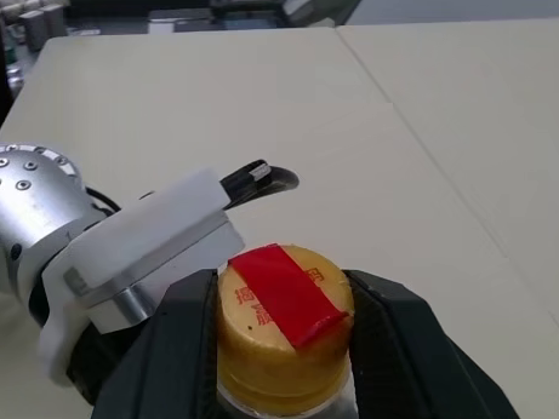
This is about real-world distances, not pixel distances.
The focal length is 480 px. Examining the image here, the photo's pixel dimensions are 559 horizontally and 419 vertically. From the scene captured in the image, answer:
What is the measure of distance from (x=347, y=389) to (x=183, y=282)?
4.2 cm

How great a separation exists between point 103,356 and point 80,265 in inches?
1.59

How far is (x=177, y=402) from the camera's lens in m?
0.059

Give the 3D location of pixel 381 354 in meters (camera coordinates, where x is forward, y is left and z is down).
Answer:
(0.077, -0.016, 0.023)

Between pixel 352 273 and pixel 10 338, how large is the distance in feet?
0.840

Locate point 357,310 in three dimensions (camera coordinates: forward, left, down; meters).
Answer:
(0.089, -0.014, 0.019)

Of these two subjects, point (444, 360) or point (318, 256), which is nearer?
point (444, 360)

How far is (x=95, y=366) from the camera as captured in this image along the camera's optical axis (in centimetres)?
16.0

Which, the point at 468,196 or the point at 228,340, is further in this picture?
the point at 468,196

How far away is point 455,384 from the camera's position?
0.066 m

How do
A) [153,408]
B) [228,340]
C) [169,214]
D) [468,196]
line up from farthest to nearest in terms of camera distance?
[468,196] → [169,214] → [228,340] → [153,408]

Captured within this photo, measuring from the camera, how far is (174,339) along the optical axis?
0.226 feet

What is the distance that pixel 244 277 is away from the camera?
93 millimetres

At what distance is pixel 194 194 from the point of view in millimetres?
139

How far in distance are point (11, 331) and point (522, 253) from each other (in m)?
0.346

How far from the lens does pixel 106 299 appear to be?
138 millimetres

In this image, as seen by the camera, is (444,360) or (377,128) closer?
(444,360)

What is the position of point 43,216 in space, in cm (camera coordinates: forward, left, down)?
(18.2, 9.4, 0.2)

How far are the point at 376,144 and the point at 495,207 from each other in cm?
11.9

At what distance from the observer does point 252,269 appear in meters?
0.095

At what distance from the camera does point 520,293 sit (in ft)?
1.068

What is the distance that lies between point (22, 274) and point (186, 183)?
0.086m

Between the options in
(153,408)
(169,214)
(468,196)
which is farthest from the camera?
(468,196)
